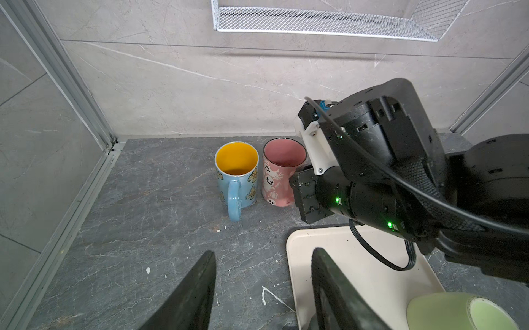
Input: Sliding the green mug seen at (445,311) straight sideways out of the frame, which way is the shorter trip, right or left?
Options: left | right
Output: right
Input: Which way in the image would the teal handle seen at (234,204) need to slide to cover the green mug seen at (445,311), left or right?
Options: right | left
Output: right
